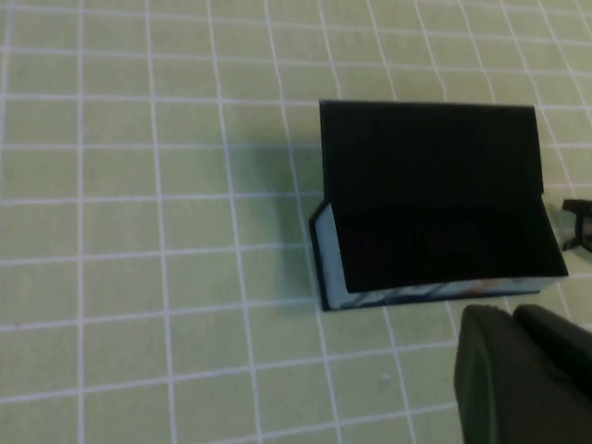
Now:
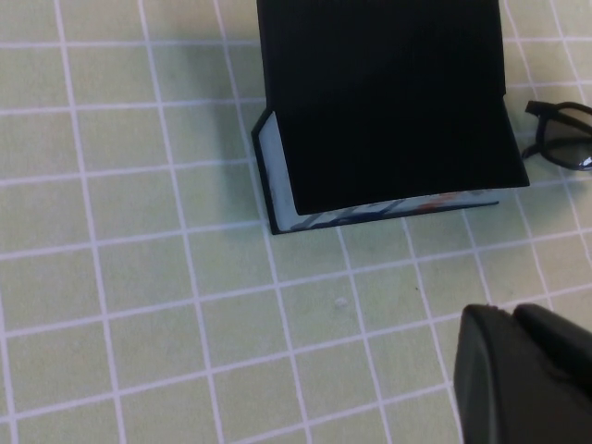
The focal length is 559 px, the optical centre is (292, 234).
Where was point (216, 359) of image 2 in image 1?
[267, 425]
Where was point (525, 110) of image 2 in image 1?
[562, 208]
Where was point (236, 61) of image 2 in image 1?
[297, 160]
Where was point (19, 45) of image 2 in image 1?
[120, 146]
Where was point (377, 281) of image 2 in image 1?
[422, 361]
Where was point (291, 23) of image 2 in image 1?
[345, 130]
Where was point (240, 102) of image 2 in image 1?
[300, 195]
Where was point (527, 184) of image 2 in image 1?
[566, 274]
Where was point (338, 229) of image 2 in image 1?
[384, 309]
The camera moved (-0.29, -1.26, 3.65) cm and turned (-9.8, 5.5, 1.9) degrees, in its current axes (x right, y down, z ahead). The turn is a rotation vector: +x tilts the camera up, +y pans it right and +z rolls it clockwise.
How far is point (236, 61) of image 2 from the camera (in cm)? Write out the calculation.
Same point in image 1: (297, 160)
Lens distortion: small
Corrected for the turn = (297, 160) rotated by (9.8, -5.5, -1.9) degrees = (238, 60)
Parallax in x = 238 - 236 = 2 px, too small to triangulate
Depth by eye ≈ 35.6 cm
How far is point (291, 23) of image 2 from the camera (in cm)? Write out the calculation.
Same point in image 1: (345, 130)
Lens distortion: small
Corrected for the turn = (345, 130) rotated by (9.8, -5.5, -1.9) degrees = (287, 27)
Parallax in x = 287 - 291 = -4 px, too small to triangulate
Depth by eye ≈ 31.8 cm
